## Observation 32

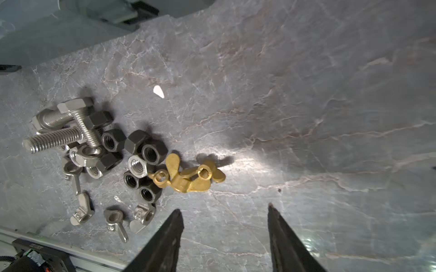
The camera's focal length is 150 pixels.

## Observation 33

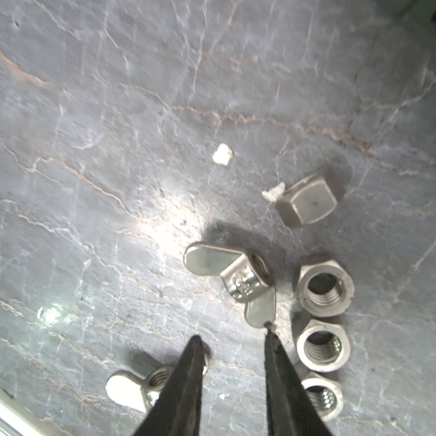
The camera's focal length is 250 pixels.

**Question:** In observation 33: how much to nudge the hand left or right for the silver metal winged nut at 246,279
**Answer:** Right 0.8cm.

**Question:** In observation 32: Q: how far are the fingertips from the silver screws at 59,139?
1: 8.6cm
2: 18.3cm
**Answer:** 2

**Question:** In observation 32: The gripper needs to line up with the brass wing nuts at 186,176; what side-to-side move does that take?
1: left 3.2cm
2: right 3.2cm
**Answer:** 1

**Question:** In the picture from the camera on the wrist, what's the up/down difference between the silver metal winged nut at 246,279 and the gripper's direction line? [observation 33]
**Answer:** Up 1.0cm.

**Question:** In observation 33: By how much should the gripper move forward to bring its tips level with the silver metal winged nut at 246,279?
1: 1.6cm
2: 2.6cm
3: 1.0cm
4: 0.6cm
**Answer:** 2

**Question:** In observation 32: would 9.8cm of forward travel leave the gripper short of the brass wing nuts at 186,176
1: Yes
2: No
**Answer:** 2

